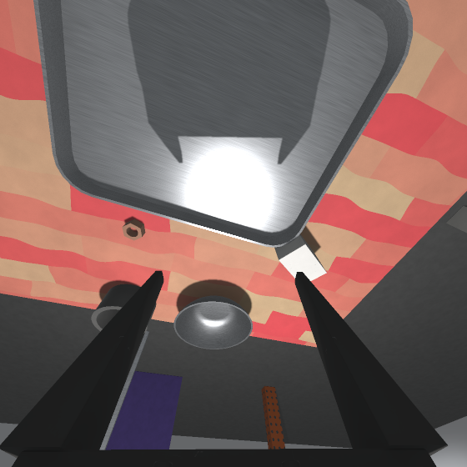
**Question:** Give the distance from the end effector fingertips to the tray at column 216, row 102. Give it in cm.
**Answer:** Around 18.6 centimeters

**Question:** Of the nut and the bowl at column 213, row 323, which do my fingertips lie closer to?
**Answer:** The nut

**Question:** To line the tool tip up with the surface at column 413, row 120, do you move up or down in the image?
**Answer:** Up

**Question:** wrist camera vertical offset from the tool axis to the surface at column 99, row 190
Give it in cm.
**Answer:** Up 2.7 centimeters

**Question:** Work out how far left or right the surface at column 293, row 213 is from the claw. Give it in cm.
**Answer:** Right 9.2 centimeters

